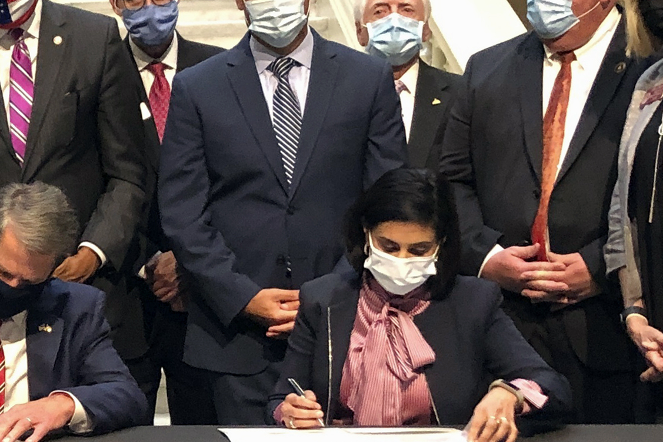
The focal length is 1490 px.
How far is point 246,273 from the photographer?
12.3 feet

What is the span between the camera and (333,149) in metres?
3.76

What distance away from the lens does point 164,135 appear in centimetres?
386

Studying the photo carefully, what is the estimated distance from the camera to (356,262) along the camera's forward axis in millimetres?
3298

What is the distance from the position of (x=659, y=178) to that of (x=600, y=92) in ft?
1.39

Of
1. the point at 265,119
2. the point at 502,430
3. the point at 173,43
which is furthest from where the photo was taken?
the point at 173,43

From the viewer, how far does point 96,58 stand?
3.99m

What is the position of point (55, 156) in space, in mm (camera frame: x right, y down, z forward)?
(-737, -173, 3940)

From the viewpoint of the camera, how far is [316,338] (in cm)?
330

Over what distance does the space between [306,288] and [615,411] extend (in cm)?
89

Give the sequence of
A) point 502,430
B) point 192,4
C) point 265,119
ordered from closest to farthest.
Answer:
point 502,430
point 265,119
point 192,4

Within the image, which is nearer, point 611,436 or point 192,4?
point 611,436

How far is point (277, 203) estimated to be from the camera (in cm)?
375

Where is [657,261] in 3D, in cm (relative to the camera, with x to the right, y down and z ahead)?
(75, 9, 346)

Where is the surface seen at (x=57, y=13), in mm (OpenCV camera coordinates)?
(-746, -565, 4026)

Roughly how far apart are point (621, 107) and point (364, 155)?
65 cm

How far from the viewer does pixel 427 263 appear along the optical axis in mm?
3225

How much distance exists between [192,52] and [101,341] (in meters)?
1.47

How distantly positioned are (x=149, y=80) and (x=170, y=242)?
881mm

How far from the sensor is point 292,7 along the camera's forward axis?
148 inches

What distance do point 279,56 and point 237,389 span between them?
87 cm

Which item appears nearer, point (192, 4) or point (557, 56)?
point (557, 56)
